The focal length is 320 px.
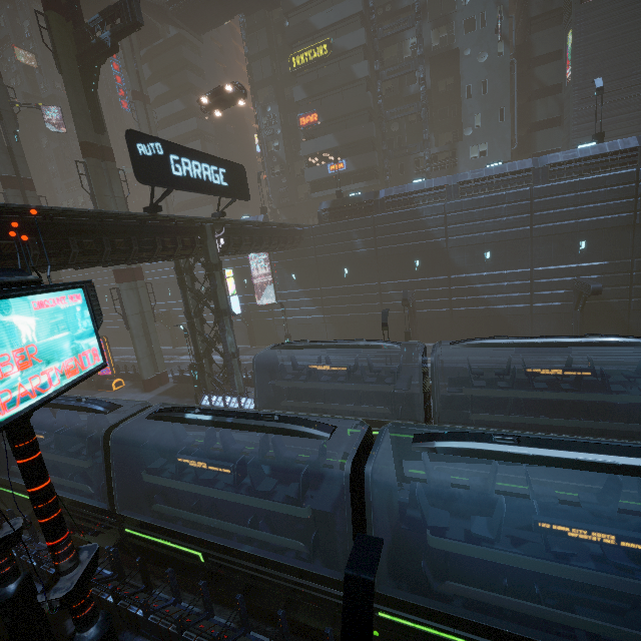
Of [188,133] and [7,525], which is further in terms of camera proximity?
[188,133]

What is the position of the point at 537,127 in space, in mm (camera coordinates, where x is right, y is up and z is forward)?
(22982, 20434, 33969)

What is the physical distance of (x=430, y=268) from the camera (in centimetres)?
2788

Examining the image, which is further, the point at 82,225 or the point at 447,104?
the point at 447,104

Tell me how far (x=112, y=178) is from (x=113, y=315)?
2692 centimetres

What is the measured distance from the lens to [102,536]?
1123 cm

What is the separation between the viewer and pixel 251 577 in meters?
8.45

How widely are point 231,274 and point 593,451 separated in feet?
67.0

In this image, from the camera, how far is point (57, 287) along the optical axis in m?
4.72

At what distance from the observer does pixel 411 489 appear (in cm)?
804

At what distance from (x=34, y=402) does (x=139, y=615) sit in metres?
8.04

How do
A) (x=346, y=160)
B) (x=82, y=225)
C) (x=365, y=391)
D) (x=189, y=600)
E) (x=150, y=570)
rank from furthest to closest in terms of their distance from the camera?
(x=346, y=160), (x=365, y=391), (x=82, y=225), (x=150, y=570), (x=189, y=600)

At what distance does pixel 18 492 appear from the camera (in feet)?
42.3

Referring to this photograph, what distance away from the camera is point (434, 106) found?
129 ft

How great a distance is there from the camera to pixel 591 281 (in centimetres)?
2164

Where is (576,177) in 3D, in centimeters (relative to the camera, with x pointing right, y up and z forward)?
(1825, 1018, 2286)

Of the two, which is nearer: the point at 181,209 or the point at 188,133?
the point at 188,133

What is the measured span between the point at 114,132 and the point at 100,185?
5399cm

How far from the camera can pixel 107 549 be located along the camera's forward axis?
32.7 feet

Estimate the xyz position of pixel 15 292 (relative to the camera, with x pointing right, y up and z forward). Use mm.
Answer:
(-3778, 341, 3971)

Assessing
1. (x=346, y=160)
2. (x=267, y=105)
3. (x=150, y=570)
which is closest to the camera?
(x=150, y=570)

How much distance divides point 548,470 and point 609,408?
3743 mm

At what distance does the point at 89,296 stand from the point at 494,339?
12508 mm
